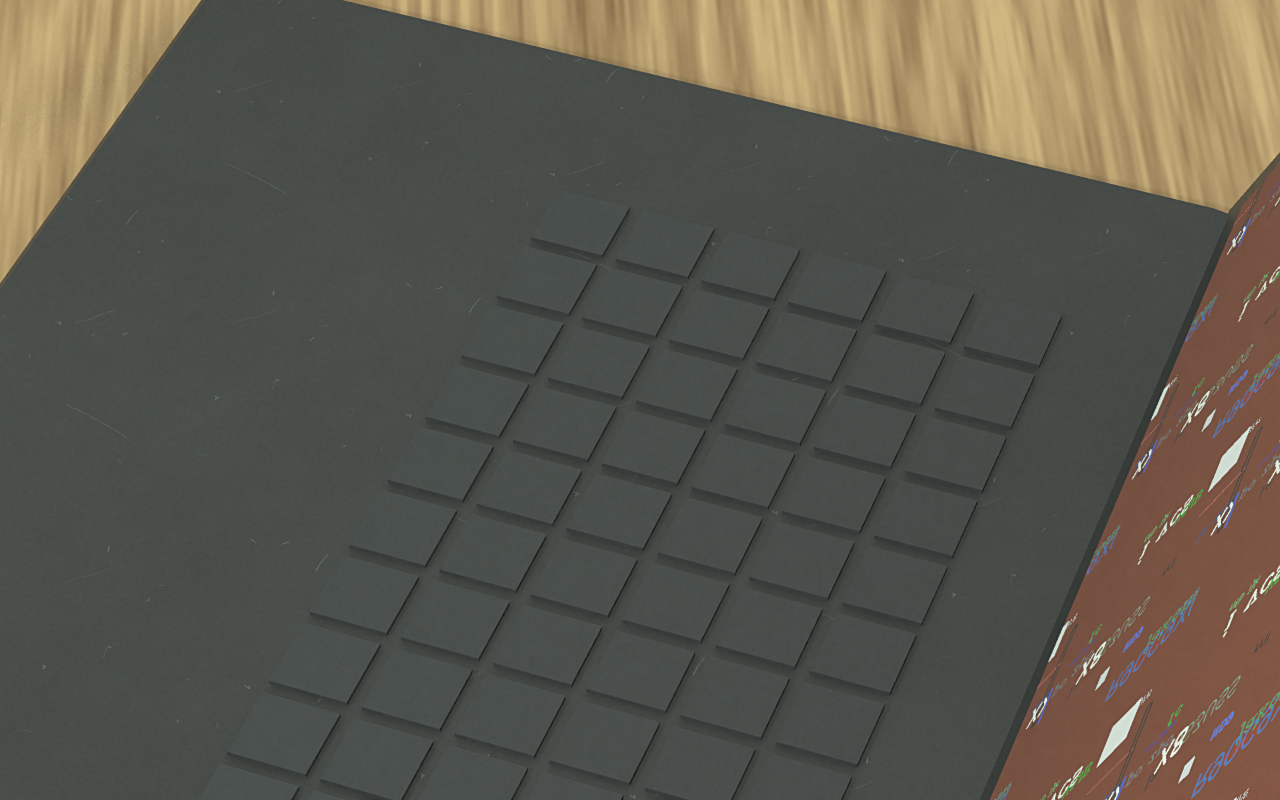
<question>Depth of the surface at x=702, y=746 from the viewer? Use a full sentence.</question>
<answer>Relative to the camera, the surface at x=702, y=746 sits at a depth of 826 mm.</answer>
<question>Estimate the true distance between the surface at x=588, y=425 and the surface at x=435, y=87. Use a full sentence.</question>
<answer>A straight line from the surface at x=588, y=425 to the surface at x=435, y=87 would be 111 mm long.</answer>
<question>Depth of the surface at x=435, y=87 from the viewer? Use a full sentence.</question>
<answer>From where the picture was taken, the surface at x=435, y=87 is about 963 mm away.</answer>
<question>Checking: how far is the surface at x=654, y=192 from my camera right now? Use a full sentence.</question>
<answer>The distance from the camera to the surface at x=654, y=192 is 938 mm.</answer>
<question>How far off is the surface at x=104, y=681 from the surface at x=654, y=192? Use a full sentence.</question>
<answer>The straight-line distance between the surface at x=654, y=192 and the surface at x=104, y=681 is 173 mm.</answer>
